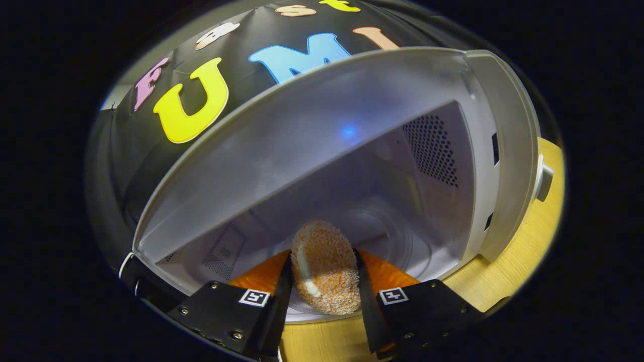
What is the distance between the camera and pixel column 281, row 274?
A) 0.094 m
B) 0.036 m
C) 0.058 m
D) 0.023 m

A)

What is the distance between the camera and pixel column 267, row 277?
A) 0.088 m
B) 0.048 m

A)

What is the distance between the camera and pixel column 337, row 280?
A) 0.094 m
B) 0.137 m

A)

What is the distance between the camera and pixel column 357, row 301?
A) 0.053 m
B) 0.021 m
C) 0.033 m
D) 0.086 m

D)

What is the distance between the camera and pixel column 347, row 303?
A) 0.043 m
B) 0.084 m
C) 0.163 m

B)

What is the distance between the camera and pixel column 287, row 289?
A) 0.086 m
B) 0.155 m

A)

